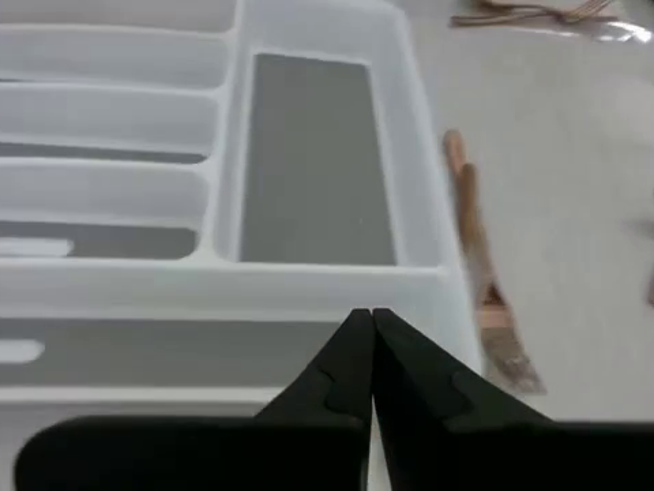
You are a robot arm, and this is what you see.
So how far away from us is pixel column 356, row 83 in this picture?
35.6 centimetres
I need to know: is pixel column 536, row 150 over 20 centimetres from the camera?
Yes
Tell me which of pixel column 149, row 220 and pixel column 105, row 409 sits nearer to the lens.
Pixel column 105, row 409
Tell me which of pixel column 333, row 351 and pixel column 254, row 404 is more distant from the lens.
Pixel column 254, row 404
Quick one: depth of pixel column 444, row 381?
6.8 centimetres
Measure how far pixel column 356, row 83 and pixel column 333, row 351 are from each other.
31.5 centimetres
